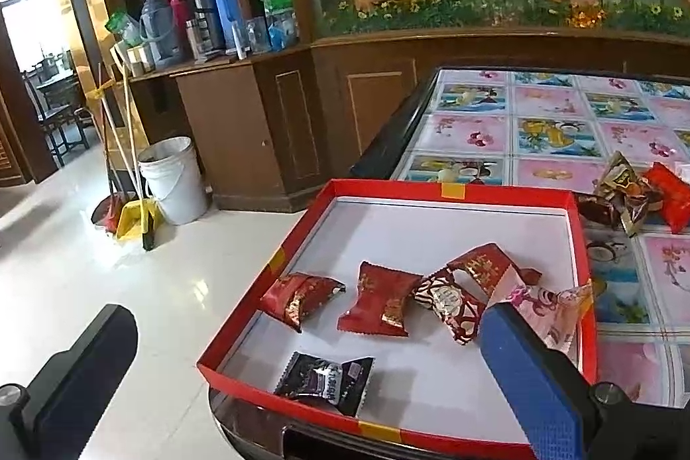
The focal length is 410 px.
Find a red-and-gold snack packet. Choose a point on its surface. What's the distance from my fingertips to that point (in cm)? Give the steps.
Where the fingertips would meet: pixel (306, 295), depth ~ 13.1 cm
Red-and-gold snack packet: pixel (300, 294), depth ~ 29.9 cm
Ahead = object depth - fingertip depth = 29.9 - 13.1 = 16.8 cm
Right of the fingertips ~ -0.5 cm
Down from the fingertips ~ 4.5 cm
Total distance = sqrt(ahead**2 + right**2 + down**2) = sqrt(16.8**2 + (-0.5)**2 + 4.5**2) = 17.4 cm
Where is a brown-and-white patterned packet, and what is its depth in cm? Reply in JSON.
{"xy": [450, 300], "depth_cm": 27.0}
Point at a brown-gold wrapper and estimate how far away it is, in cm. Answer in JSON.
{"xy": [622, 184], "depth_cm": 33.2}
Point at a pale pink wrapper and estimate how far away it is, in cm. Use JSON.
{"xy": [545, 311], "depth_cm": 23.5}
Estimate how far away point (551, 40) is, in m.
1.233
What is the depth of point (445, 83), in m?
0.781
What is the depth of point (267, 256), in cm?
166.3
